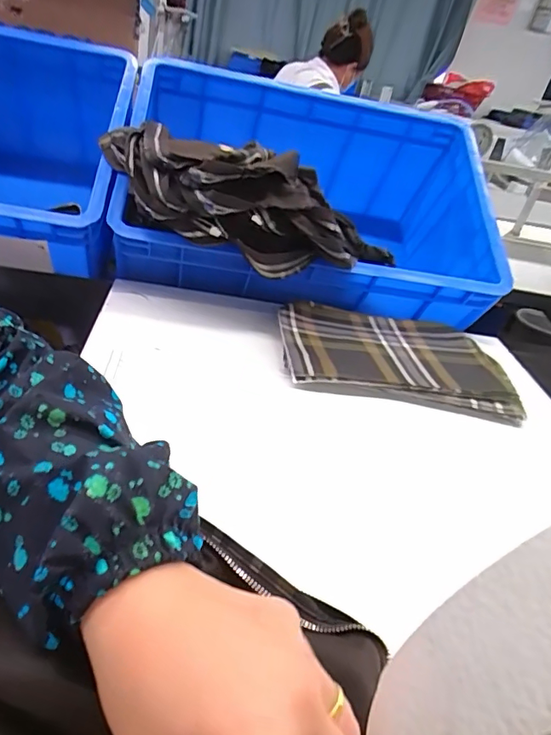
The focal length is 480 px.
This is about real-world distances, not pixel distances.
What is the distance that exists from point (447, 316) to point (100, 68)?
613 mm

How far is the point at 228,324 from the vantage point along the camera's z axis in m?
0.59

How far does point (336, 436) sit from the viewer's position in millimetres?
536

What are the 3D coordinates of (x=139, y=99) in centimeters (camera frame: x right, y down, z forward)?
(-20.0, -38.1, 71.1)

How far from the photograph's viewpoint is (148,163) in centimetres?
56.9

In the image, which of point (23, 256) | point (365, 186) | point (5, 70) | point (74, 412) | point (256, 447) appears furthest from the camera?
point (365, 186)

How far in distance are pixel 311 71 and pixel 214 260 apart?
68.02 inches

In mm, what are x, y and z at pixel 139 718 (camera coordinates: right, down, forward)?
(-51, 132, 162)

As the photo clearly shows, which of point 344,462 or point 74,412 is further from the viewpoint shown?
point 344,462

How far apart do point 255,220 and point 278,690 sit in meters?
0.47

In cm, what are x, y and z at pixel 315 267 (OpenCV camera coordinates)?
(4.7, -12.2, 62.8)

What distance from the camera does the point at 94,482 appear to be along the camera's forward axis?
202mm

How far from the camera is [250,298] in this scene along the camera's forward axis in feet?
2.18

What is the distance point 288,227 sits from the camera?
55.2cm

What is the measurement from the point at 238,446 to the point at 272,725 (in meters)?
0.37

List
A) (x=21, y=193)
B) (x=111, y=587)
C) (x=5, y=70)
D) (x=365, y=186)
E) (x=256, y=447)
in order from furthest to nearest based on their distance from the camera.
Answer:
(x=365, y=186), (x=21, y=193), (x=5, y=70), (x=256, y=447), (x=111, y=587)

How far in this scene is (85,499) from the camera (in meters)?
0.20

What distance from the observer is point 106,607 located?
0.18 m

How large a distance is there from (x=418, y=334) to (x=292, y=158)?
263mm

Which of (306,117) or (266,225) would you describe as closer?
(266,225)

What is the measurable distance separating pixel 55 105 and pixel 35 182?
0.13 metres

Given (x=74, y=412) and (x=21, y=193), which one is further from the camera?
(x=21, y=193)

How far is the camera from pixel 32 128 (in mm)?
782
